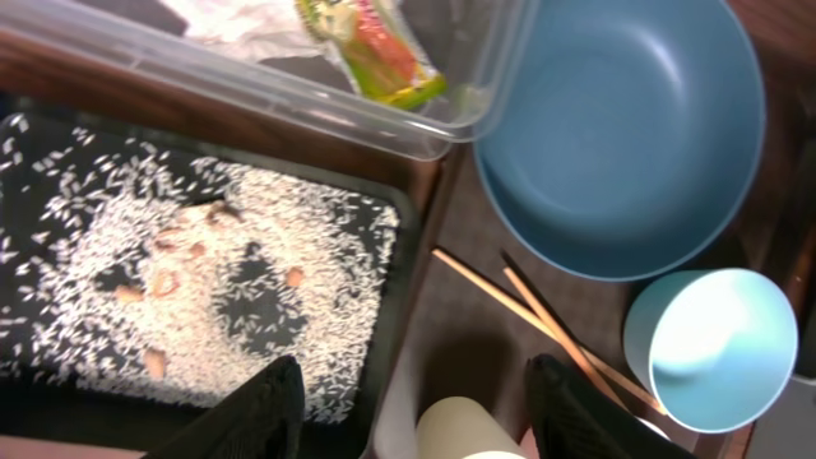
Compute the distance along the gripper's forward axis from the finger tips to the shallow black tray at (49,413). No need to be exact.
Close to 11 centimeters.
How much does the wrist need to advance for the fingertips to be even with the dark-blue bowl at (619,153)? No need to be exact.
Approx. 24 centimeters.
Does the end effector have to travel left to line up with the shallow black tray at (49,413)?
yes
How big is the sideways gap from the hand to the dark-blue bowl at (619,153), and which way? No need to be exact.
For the dark-blue bowl at (619,153): 16 centimeters right.
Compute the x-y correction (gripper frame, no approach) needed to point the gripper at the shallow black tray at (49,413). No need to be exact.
You'd move 22 centimeters left and 14 centimeters down.
